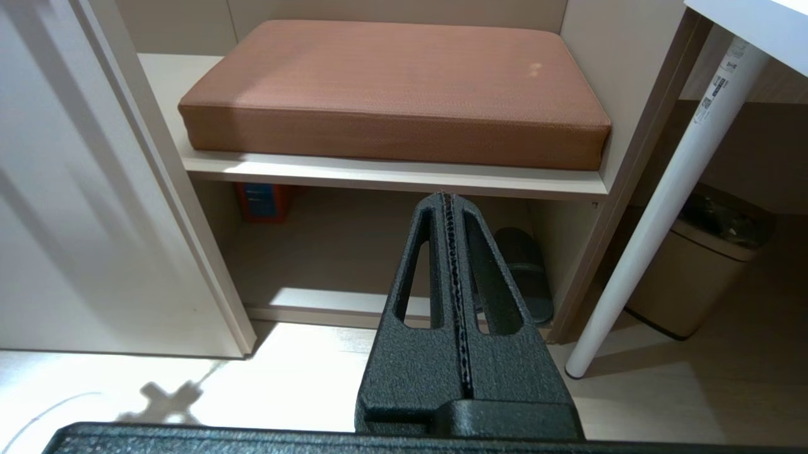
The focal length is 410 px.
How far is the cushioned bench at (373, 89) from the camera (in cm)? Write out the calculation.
True span ≈ 65.8 cm
Edge pixels: (199, 80), (599, 102)
Span in the image = √((599 − 199)² + (102 − 80)²) = 401 px
Distance = focal length × true span / span in the image = 410 × 65.8 / 401 = 67.3 cm
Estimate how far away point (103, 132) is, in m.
0.51
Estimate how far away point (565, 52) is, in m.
0.80
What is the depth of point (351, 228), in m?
1.07
